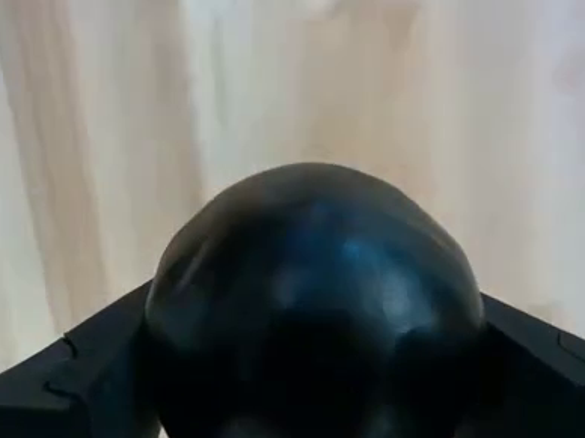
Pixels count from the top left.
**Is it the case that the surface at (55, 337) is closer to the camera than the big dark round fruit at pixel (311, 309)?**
No.

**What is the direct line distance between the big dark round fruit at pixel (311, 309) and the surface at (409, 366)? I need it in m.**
0.016 metres.

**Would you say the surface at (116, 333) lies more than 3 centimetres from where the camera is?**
Yes.

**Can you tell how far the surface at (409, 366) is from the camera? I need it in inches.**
2.8 inches.

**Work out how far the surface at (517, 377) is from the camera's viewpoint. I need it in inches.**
3.0 inches.

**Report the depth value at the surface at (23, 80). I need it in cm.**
18.3 centimetres.

